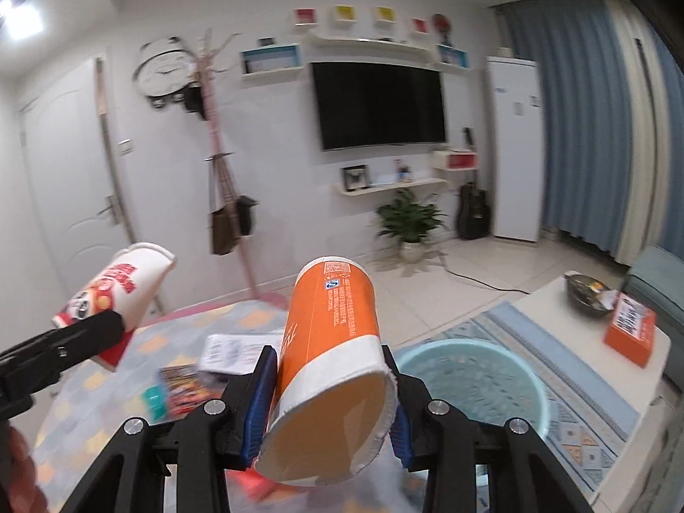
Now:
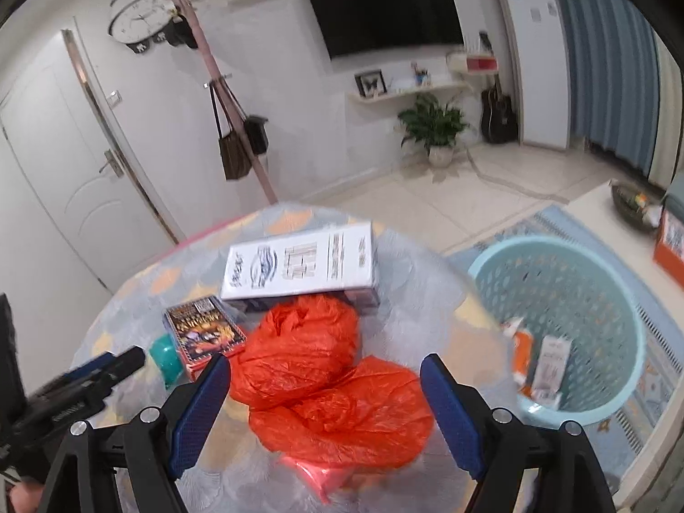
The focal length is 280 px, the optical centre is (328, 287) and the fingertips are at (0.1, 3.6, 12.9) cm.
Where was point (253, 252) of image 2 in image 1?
[227, 340]
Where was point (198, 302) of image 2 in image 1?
[183, 368]
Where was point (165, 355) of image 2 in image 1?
[152, 401]
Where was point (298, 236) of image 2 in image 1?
[261, 334]
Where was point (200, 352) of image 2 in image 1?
[184, 402]
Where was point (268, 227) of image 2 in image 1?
[240, 319]
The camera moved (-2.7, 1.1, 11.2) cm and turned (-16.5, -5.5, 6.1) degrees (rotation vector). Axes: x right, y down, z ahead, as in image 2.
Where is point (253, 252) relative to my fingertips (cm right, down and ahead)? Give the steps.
Same point in image 1: (227, 340)
Lens distortion: too large to triangulate
Depth ≈ 23.6 cm
Right of the camera ≈ -6.5 cm
Down from the camera ≈ -3.1 cm
Offset = (right, down, depth) - fingertips = (-6.5, -3.1, 23.6) - (0.1, 3.6, 12.9) = (-6.6, -6.7, 10.7) cm
If I closed now, would that point be between the fingertips? no
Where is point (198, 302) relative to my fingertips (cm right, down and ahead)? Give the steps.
Same point in image 1: (183, 368)
Lens distortion: too large to triangulate
Depth ≈ 25.2 cm
Right of the camera ≈ -12.7 cm
Down from the camera ≈ 1.5 cm
Offset = (right, down, depth) - fingertips = (-12.7, 1.5, 25.2) - (0.1, 3.6, 12.9) = (-12.8, -2.1, 12.3) cm
If I closed now, would that point be between the fingertips? no
